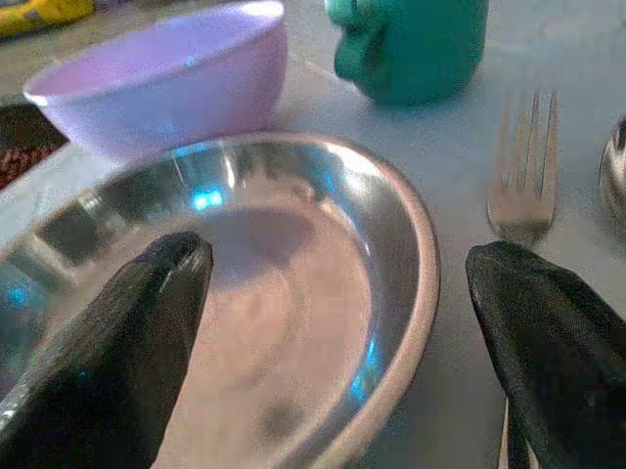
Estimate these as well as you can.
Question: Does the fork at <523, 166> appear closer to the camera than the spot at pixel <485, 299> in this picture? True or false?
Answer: False

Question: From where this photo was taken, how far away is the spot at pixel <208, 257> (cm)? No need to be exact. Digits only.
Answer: 10

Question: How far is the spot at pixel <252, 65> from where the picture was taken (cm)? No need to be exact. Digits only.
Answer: 18

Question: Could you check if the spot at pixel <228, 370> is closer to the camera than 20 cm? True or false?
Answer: True

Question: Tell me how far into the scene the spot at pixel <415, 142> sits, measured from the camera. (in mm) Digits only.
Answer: 200

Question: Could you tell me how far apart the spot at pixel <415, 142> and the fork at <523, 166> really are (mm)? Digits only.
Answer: 54

